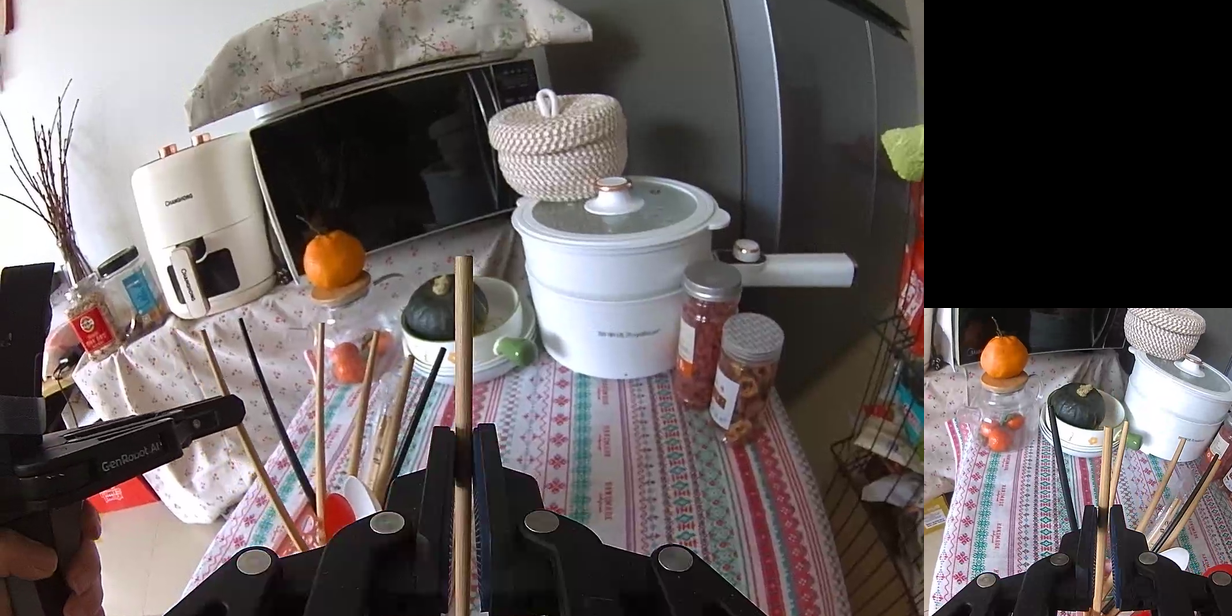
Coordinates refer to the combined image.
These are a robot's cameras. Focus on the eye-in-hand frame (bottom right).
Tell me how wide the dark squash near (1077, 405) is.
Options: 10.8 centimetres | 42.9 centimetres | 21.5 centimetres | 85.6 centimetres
10.8 centimetres
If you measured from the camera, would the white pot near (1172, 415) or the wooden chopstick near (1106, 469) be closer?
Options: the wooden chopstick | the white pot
the wooden chopstick
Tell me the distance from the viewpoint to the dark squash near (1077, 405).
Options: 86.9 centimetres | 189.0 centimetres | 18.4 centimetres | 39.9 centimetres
39.9 centimetres
